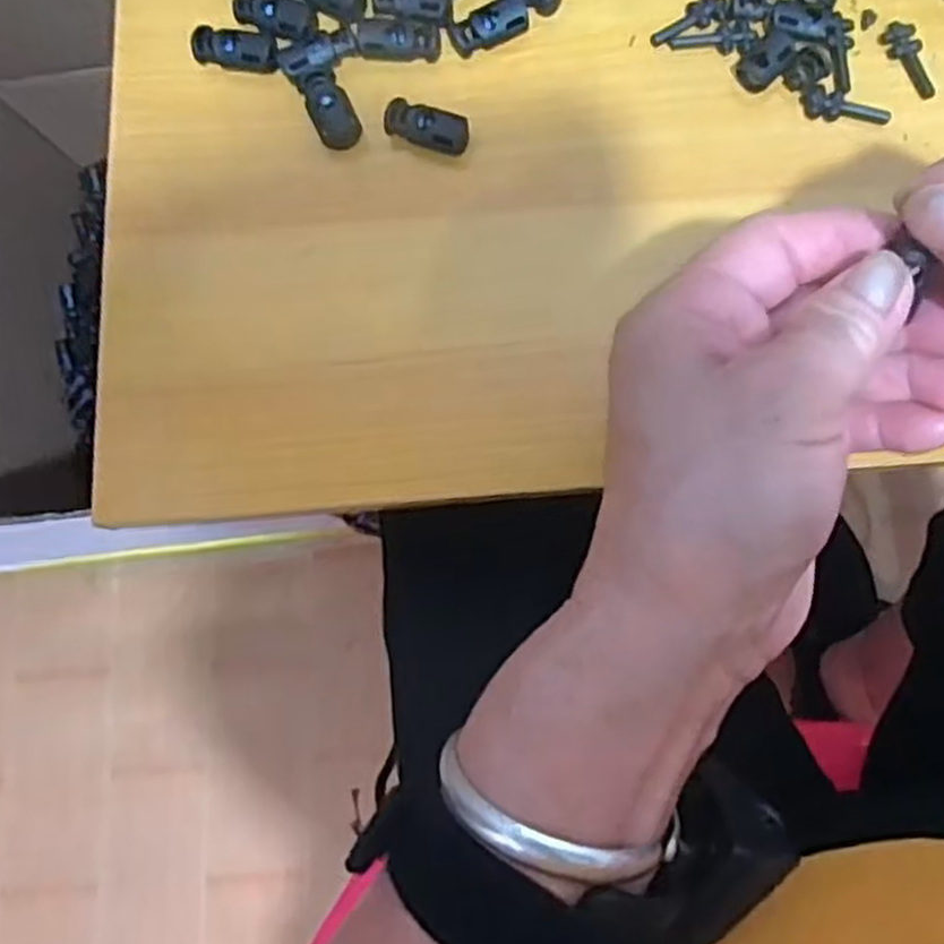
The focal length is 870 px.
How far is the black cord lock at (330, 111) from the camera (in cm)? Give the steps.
Edge pixels: (312, 74), (348, 149)
Actual size ≈ 2.8 cm
Size in the image = √((348 - 312)² + (149 - 74)²) = 83 px
Distance = focal length · actual size / size in the image = 870 · 2.8 / 83 = 29.3 cm
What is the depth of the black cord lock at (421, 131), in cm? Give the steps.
Edge pixels: (383, 116), (470, 140)
Actual size ≈ 3.0 cm
Size in the image = √((470 - 383)² + (140 - 116)²) = 90 px
Distance = focal length · actual size / size in the image = 870 · 3.0 / 90 = 29.0 cm
